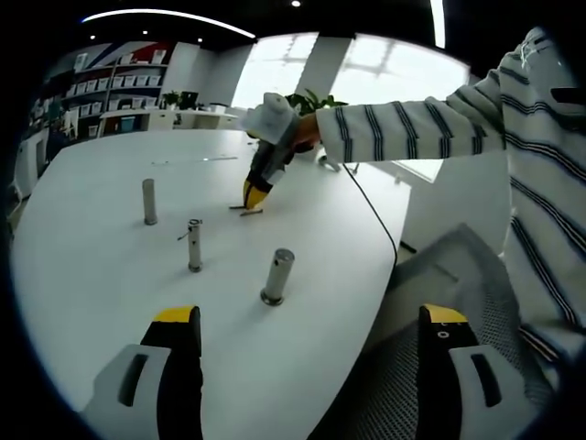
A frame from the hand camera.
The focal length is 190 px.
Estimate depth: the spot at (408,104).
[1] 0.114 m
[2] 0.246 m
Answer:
2
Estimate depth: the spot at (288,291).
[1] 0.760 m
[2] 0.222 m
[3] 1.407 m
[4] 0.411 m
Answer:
2
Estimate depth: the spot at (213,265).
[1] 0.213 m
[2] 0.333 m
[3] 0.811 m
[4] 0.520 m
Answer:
1
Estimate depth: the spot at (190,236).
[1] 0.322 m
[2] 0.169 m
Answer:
2
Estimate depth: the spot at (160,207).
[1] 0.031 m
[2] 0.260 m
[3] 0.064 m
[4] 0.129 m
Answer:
2
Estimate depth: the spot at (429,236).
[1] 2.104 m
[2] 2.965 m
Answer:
1
